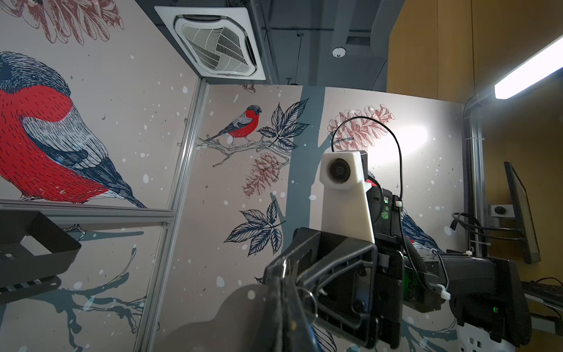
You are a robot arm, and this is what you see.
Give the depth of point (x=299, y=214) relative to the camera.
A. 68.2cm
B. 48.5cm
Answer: A
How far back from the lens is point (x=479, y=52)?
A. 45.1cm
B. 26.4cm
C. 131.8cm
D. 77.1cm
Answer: D
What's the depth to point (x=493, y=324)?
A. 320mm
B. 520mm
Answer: A
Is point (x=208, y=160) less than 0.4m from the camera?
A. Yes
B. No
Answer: B
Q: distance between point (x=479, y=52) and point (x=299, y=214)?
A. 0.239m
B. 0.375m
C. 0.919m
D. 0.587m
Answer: C
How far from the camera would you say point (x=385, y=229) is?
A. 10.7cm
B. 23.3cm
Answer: B
